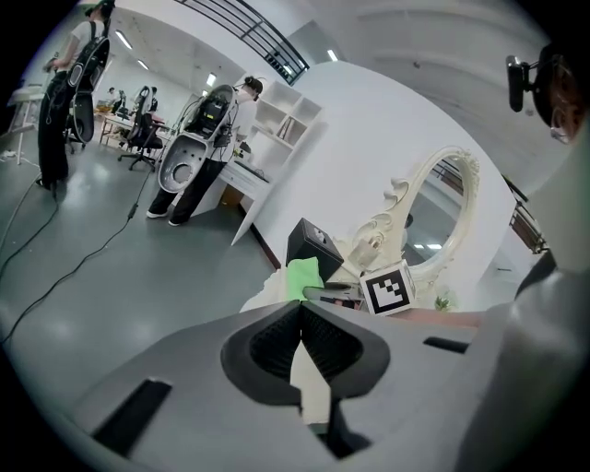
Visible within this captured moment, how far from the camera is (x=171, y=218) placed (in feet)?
3.536

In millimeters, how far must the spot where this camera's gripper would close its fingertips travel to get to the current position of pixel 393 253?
517

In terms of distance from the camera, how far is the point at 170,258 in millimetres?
874

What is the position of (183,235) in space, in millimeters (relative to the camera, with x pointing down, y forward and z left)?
(16, 1139, 1106)

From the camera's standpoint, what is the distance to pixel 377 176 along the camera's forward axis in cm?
118.9

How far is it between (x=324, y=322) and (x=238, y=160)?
208.0 cm

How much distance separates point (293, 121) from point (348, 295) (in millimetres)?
1799

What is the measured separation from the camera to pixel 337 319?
7.1cm

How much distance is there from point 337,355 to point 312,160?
1.817 meters

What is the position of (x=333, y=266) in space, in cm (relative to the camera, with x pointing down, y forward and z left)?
(8.6, 34.9, -9.3)

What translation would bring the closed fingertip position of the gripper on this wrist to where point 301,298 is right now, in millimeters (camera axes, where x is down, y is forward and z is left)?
(81, 164, -2)

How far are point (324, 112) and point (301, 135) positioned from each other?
0.429 metres

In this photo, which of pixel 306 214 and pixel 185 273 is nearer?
pixel 185 273

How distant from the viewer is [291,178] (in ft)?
5.667

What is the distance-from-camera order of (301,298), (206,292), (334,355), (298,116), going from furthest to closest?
(298,116)
(206,292)
(301,298)
(334,355)

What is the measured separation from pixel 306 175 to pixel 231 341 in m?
1.751

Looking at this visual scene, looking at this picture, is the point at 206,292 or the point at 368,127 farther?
the point at 368,127

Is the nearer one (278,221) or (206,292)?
(206,292)

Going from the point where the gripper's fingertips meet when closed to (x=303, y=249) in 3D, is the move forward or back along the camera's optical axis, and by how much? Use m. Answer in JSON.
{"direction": "forward", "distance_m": 0.218}

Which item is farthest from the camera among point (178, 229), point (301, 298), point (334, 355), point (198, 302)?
point (178, 229)

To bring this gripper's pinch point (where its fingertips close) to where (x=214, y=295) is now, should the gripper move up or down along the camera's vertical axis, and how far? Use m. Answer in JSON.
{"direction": "down", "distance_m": 0.421}

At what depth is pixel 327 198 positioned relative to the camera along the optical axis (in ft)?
4.772

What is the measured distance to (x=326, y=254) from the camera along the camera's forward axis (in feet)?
1.108

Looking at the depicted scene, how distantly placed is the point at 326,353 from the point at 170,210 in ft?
5.664

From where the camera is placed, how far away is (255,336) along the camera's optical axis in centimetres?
5.6

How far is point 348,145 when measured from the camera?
4.470 ft

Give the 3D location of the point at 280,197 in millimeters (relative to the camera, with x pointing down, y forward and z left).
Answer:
(-479, 1795, 219)
